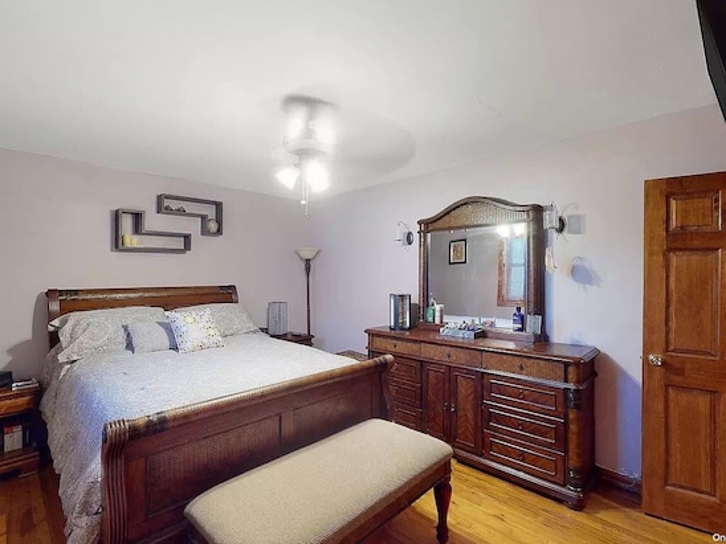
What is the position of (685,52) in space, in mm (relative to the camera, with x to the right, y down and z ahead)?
(1445, -986, 1661)

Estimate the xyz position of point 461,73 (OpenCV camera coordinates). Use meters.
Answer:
(0.49, -0.99, 1.81)

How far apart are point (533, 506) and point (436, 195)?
2.48m

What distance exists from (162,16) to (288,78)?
60cm

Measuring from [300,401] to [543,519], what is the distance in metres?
1.56

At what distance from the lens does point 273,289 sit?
437 centimetres

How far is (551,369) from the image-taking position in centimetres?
230

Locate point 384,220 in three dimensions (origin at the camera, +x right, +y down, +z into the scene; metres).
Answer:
(0.23, -0.55, 3.84)

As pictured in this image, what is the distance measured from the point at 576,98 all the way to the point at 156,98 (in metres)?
2.37

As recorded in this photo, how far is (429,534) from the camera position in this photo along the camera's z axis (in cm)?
199

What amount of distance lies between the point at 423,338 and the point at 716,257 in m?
1.79

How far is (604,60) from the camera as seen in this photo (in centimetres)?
172

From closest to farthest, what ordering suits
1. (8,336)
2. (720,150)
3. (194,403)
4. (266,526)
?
(266,526) → (194,403) → (720,150) → (8,336)

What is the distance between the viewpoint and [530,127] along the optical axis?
2.48 m

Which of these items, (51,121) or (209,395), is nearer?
(209,395)

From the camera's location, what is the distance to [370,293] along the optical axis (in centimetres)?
399

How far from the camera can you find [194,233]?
374 centimetres

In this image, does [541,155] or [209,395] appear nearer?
[209,395]

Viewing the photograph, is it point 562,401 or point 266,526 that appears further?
point 562,401

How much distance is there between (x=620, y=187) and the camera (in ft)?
8.00

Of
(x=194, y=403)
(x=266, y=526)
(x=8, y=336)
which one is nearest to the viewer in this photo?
(x=266, y=526)

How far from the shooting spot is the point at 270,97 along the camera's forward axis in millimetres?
2018

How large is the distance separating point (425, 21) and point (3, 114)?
2560 mm
